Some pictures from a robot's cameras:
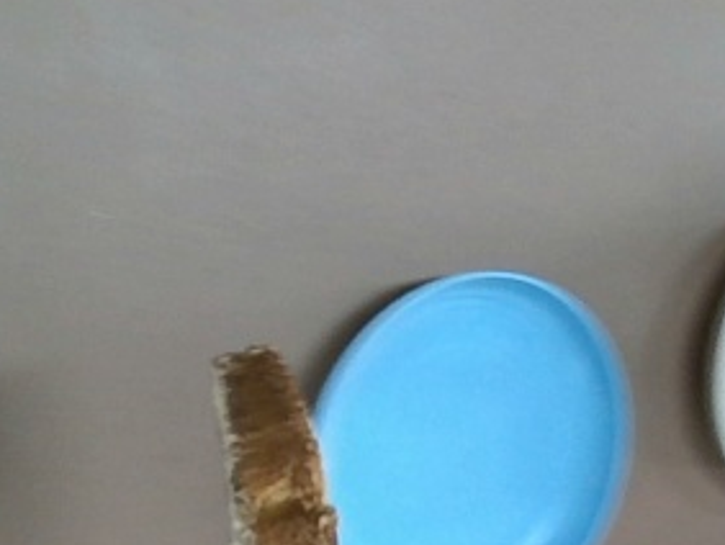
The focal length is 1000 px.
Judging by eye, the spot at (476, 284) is 20.2 inches from the camera.
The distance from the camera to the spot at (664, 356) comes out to 24.0 inches.
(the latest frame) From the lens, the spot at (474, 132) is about 20.8 inches away.
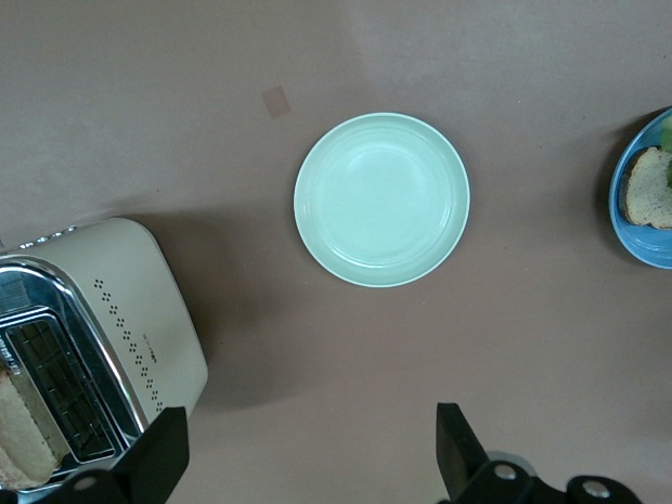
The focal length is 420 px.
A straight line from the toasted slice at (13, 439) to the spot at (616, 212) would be 25.4 inches long.
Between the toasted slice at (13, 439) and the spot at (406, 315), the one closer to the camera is the toasted slice at (13, 439).
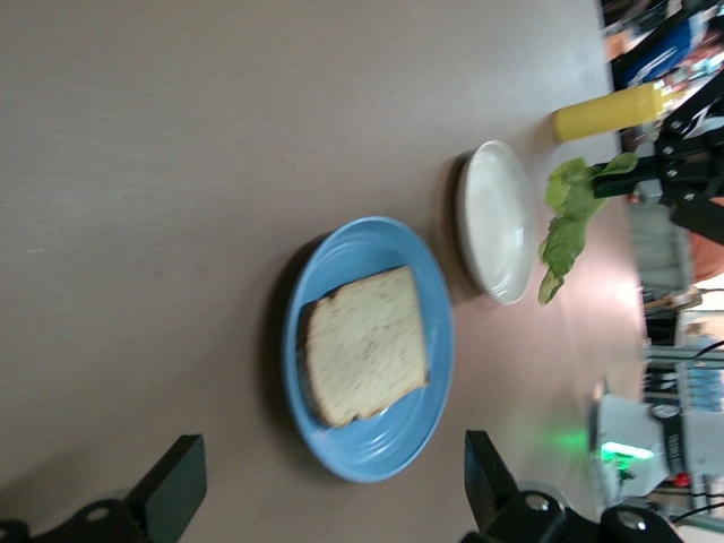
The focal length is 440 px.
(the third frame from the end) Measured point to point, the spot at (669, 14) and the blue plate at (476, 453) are 10.7 inches apart.
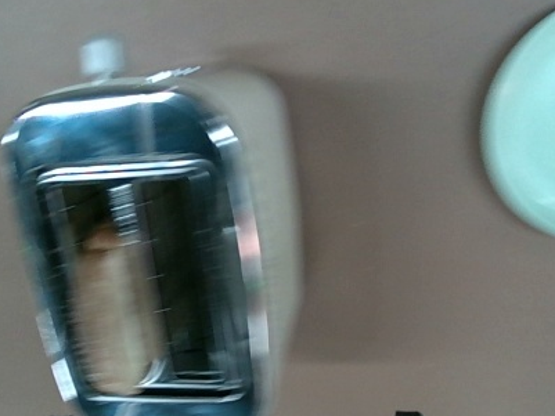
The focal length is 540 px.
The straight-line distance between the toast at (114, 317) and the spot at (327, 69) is 10.6 inches.
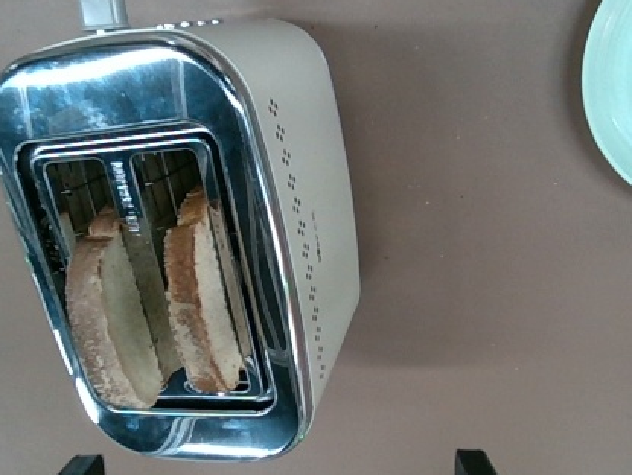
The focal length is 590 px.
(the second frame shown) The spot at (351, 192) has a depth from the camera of 19.3 inches.
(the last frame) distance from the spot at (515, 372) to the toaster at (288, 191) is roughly 11.5 inches
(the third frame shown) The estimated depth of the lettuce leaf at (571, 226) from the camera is 16.8 inches.
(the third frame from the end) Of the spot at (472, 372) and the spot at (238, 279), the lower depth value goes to the spot at (238, 279).
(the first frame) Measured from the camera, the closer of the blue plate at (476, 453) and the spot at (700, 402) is the blue plate at (476, 453).
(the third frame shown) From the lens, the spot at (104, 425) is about 8.4 inches away.
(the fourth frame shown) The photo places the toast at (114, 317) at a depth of 12.5 inches.
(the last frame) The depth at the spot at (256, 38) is 13.1 inches.
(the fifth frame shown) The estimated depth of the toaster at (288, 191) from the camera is 12.2 inches.
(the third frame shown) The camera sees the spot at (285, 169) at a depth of 12.3 inches.
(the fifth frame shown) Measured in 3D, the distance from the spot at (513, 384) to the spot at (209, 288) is 12.7 inches.
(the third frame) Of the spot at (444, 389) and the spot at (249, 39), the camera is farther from the spot at (444, 389).
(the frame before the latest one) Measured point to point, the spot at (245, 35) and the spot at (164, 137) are 7.6 inches apart.
